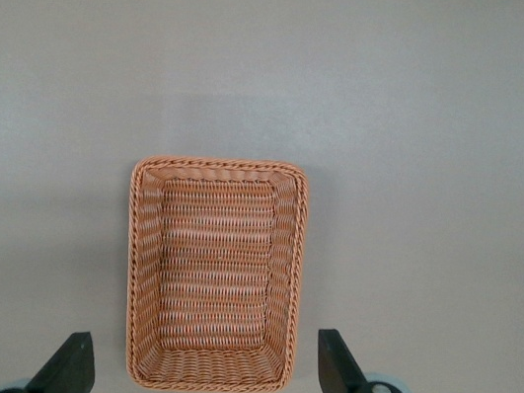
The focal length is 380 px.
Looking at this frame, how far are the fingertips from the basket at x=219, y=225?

42.5 cm

